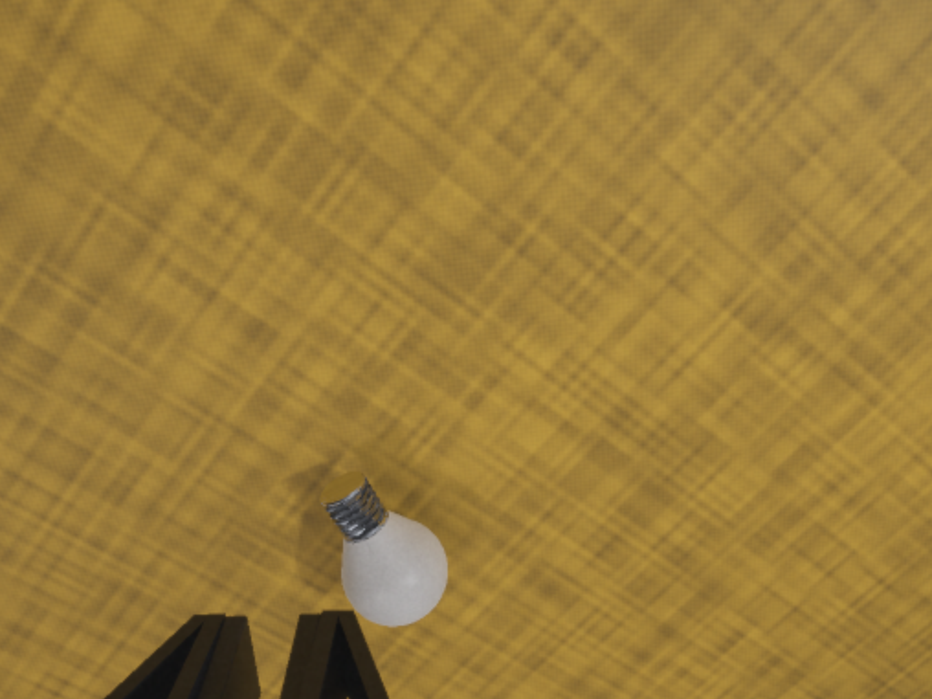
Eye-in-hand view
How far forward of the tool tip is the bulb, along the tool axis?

0.086 m

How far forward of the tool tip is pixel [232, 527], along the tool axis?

0.106 m

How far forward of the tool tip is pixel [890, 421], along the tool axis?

0.112 m

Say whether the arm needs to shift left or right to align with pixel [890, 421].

Right

